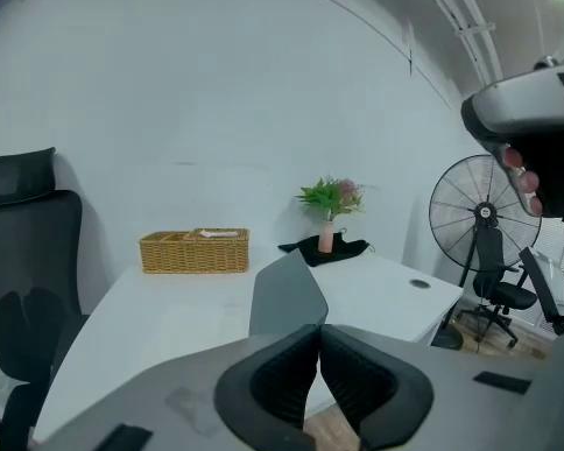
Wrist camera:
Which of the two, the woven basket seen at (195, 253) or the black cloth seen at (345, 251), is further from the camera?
The black cloth
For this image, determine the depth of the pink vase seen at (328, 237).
67.6 cm
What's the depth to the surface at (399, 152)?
92.3 cm
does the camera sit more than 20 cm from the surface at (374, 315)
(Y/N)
Y
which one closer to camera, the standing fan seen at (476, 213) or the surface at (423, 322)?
The surface at (423, 322)
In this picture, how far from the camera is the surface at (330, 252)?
67.1 cm
